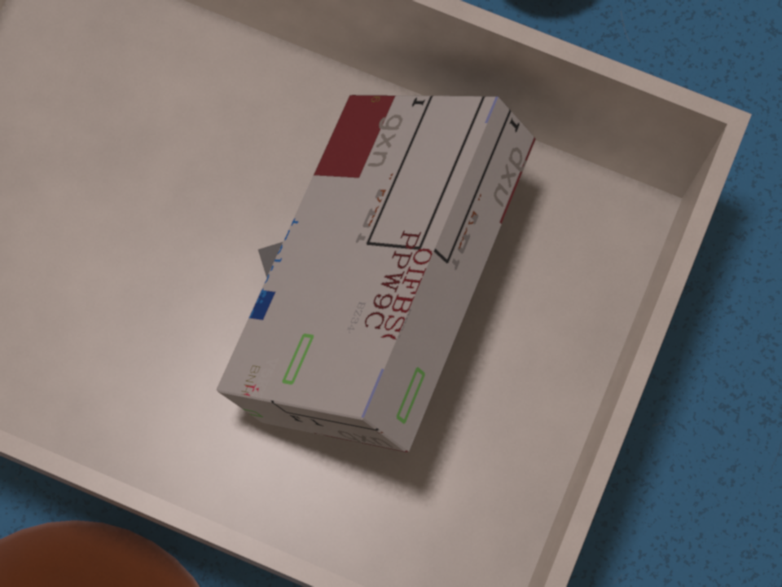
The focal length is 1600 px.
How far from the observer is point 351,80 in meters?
0.827

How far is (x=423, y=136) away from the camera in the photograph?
74.2 centimetres

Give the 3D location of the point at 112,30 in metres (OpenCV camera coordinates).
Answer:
(-0.145, -0.137, 0.835)

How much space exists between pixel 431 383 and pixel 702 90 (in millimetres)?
235

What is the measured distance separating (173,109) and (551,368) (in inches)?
9.24

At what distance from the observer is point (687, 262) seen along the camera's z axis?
68.4 centimetres

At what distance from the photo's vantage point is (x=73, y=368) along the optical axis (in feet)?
2.610

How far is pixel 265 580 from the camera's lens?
0.775m

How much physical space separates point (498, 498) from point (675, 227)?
6.15 inches

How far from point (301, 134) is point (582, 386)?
19.2 cm

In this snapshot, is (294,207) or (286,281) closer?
(286,281)

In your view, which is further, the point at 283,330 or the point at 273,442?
the point at 273,442

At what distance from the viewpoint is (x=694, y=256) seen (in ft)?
2.247

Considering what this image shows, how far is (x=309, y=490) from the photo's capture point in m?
0.781

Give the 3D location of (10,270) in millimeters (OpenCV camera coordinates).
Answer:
(-191, -12, 807)

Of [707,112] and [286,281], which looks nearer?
[707,112]

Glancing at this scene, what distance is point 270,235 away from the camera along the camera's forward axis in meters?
0.810
